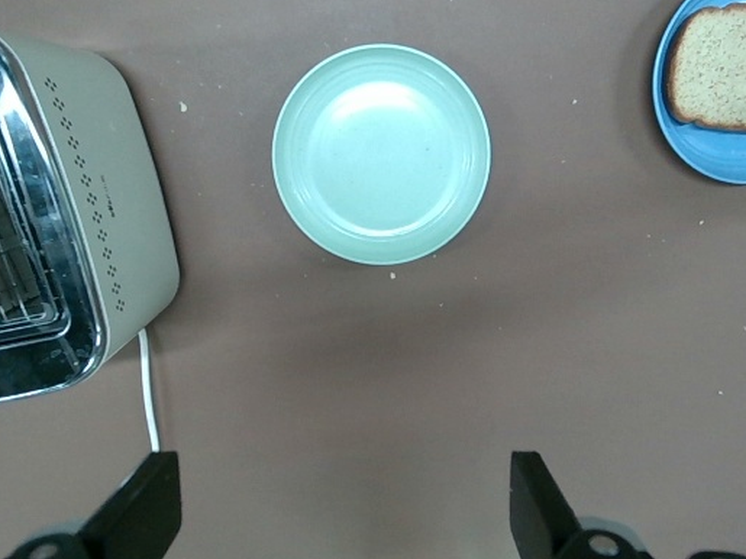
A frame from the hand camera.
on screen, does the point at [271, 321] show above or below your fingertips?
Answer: above
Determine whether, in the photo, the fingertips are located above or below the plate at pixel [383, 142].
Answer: below
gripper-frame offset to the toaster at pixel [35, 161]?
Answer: 207 millimeters left, then 102 millimeters up, then 193 millimeters forward
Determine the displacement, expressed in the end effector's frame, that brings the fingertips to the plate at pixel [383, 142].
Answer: 10 millimeters right, then 131 millimeters up, then 373 millimeters forward
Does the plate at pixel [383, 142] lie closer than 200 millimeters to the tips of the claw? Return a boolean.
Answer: false
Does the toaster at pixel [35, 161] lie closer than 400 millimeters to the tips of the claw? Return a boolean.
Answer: true
